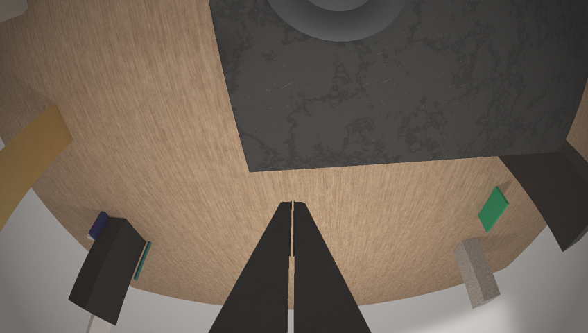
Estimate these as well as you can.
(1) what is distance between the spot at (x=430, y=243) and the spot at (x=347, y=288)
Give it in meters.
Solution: 2.755 m
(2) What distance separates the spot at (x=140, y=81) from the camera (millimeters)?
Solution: 1104 mm
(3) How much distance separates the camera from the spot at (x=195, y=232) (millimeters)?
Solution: 2071 mm
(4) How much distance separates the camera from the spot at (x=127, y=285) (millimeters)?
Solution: 1830 mm
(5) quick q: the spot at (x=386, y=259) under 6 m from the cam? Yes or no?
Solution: Yes
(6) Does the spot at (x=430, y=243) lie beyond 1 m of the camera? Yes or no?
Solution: Yes
